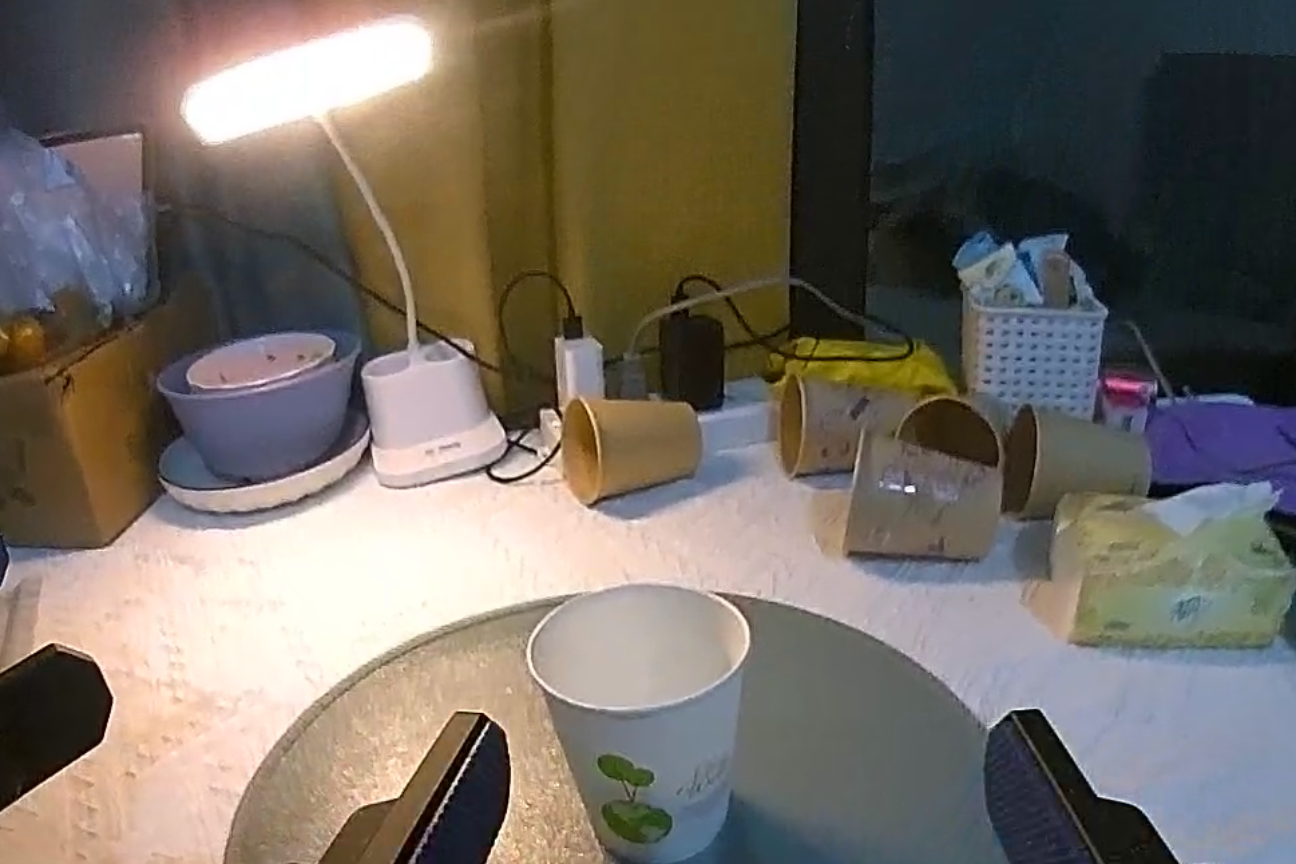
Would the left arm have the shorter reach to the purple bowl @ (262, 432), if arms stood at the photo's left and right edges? Yes
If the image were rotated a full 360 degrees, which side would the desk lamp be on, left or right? Left
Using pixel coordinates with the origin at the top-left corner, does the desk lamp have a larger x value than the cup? No
